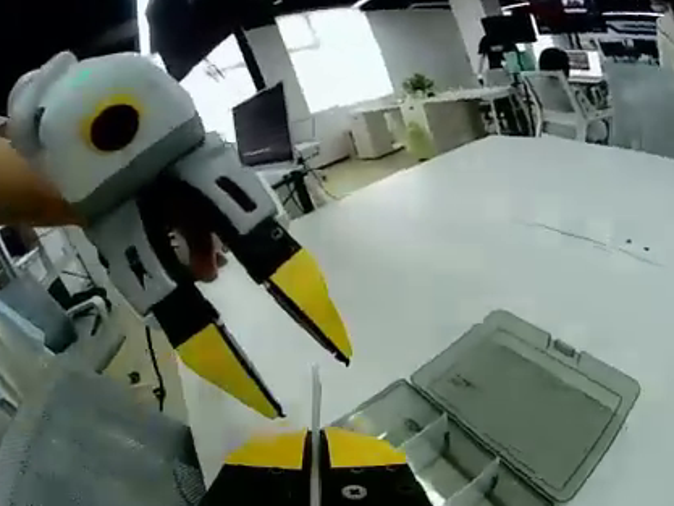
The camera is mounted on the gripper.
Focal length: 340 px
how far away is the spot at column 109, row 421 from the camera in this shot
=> around 23.6 centimeters
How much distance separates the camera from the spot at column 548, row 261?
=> around 40.6 centimeters
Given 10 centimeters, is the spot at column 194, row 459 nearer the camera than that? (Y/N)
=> N
